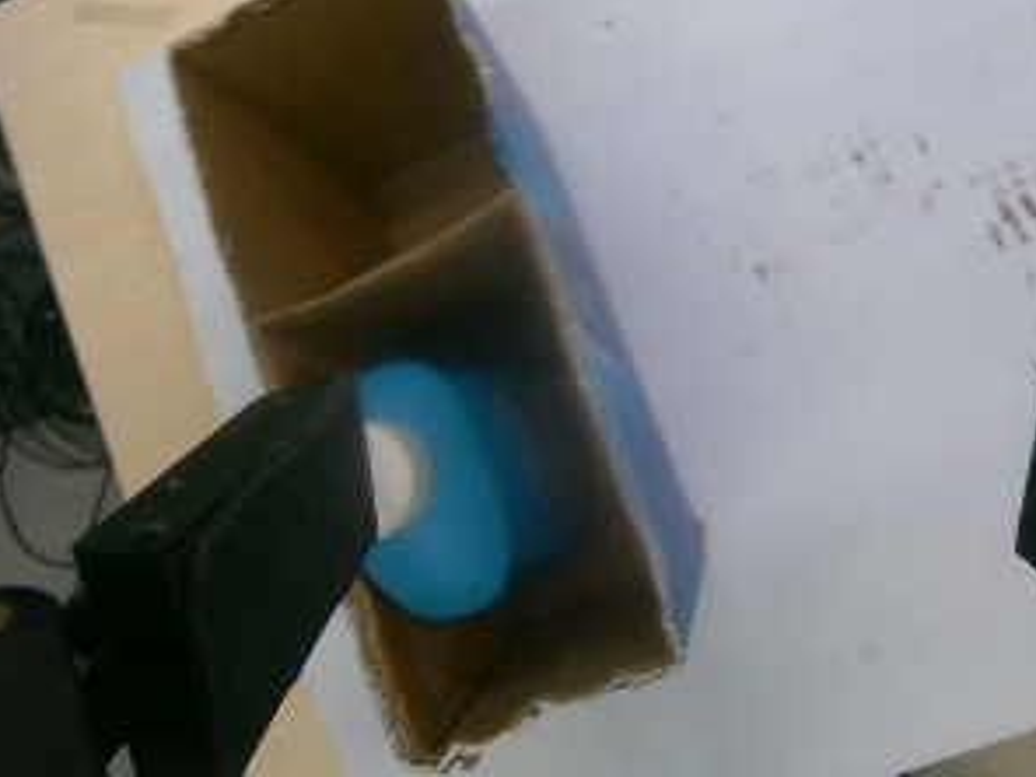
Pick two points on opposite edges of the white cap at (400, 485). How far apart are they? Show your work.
Real size ≈ 2.8 cm
Edge pixels: (393, 428), (406, 522)
Size in pixels = √((406 − 393)² + (522 − 428)²) = 95 px
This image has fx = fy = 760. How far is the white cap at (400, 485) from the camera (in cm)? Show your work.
Depth = focal length × real size / size in pixels = 760 × 2.8 / 95 = 22.4 cm
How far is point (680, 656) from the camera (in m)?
0.221
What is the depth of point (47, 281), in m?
1.110
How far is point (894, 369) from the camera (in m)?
0.370
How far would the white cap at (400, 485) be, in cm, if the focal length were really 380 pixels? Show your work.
Depth = focal length × real size / size in pixels = 380 × 2.8 / 95 = 11.2 cm
